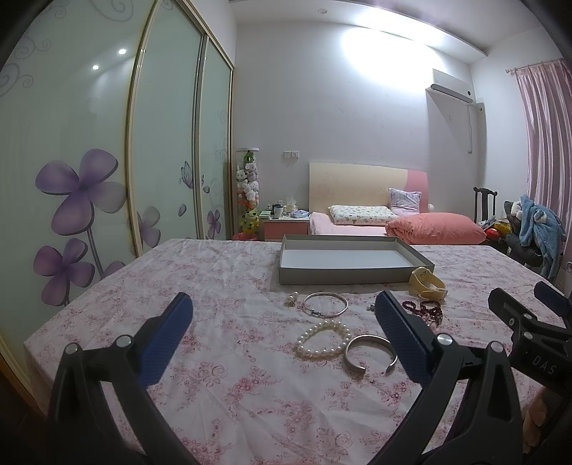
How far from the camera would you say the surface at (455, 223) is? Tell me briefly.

Relative to the camera, the surface at (455, 223) sits at a depth of 120.7 centimetres.

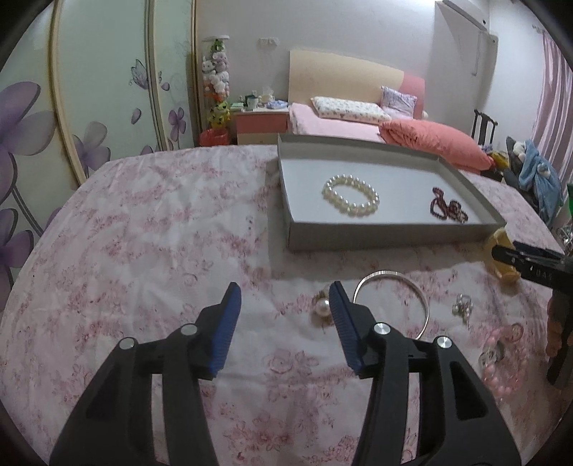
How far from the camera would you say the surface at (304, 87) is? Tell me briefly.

Relative to the camera, the surface at (304, 87) sits at a depth of 171.6 centimetres.

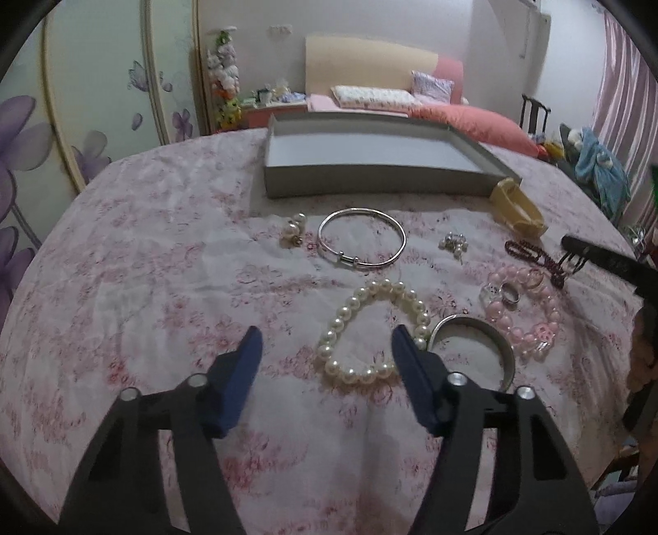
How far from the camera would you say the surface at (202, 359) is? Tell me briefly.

Relative to the camera, the surface at (202, 359) sits at a depth of 12.9 centimetres.

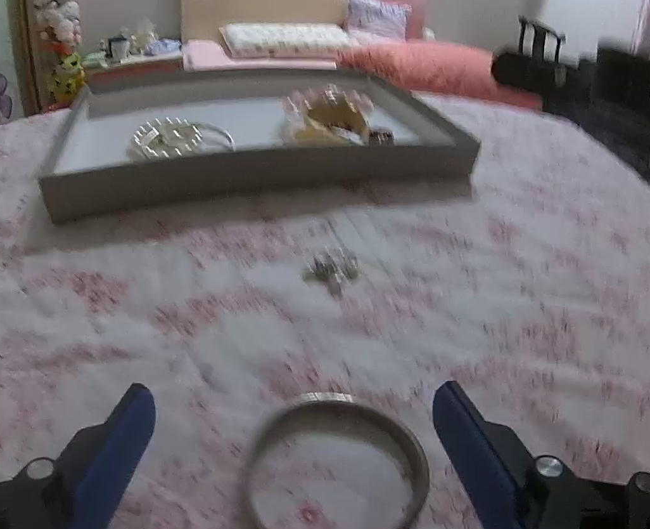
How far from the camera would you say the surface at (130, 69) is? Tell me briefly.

Relative to the camera, the surface at (130, 69) sits at a depth of 153.1 centimetres.

